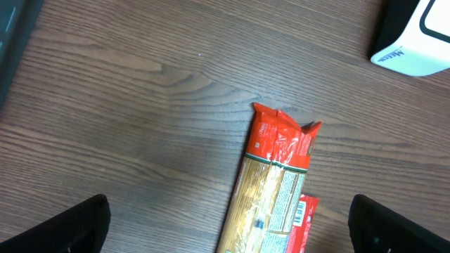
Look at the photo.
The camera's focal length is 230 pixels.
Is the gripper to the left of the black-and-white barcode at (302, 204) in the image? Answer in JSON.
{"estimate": true}
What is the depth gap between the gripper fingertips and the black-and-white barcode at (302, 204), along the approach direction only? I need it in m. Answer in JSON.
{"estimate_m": 0.157}
